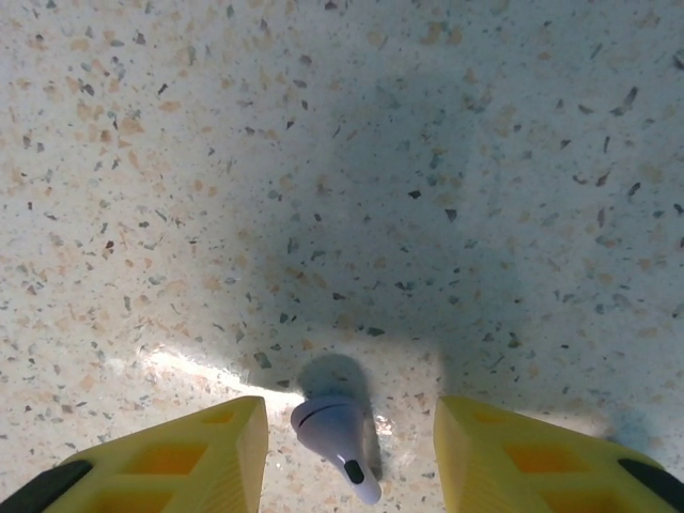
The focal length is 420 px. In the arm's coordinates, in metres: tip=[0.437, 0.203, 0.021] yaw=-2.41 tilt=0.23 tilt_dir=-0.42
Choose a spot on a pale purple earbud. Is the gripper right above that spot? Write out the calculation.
Pale purple earbud: pixel (333, 431)
Where the gripper would land: (349, 416)
Gap right in the image: about -0.003 m
Gap up in the image: about -0.001 m
Image right, in the arm's axes = (cos(yaw), sin(yaw)) = (cos(-2.41), sin(-2.41)) = (-0.744, -0.668)
Image up, in the arm's axes = (-sin(yaw), cos(yaw)) = (0.668, -0.744)
Move = gap right * image right + gap up * image up = -0.003 * (-0.744, -0.668) + (-0.001) * (0.668, -0.744) = (0.002, 0.003) m
New position = tip + move = (0.437, 0.203) + (0.002, 0.003) = (0.439, 0.206) m
Length of the move = sqrt(0.002^2 + 0.003^2) = 0.004 m
Lined up (within 0.02 m)? 0.004 < 0.02, so yes
